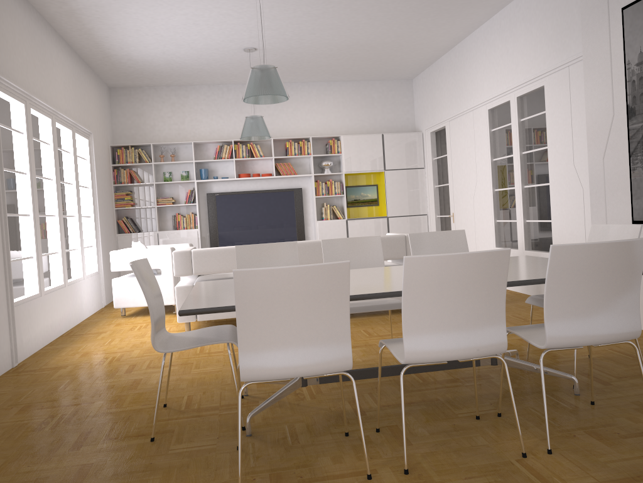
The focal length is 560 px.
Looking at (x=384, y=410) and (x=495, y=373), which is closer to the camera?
(x=384, y=410)

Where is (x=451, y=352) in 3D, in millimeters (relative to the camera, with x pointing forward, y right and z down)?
(2386, 558, 525)

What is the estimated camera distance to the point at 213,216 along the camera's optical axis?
31.5 feet

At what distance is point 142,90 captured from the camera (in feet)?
31.3

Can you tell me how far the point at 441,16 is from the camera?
22.9 feet

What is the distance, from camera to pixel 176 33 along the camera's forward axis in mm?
6986

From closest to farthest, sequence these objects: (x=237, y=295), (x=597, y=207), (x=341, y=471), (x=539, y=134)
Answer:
1. (x=237, y=295)
2. (x=341, y=471)
3. (x=597, y=207)
4. (x=539, y=134)

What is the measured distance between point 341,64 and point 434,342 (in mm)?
7250

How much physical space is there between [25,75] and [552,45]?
5384 millimetres

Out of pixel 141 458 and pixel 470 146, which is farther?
pixel 470 146

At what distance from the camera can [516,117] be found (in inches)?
264

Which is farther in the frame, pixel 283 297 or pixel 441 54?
pixel 441 54

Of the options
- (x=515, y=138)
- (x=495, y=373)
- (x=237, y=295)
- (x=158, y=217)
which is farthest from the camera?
(x=158, y=217)

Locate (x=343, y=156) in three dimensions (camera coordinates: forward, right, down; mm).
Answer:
(9736, 379, -1284)

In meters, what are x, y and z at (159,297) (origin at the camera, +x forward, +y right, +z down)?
(3.34, -0.97, 0.40)

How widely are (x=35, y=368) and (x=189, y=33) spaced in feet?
14.4

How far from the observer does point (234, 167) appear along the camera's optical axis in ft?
31.0

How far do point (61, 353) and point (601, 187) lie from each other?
5.15 meters

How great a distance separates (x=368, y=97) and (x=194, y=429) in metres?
8.09

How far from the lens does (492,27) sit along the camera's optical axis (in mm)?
7138

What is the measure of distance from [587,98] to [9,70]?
5.30 m

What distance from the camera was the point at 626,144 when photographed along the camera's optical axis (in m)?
4.64

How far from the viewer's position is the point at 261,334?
2.27 meters
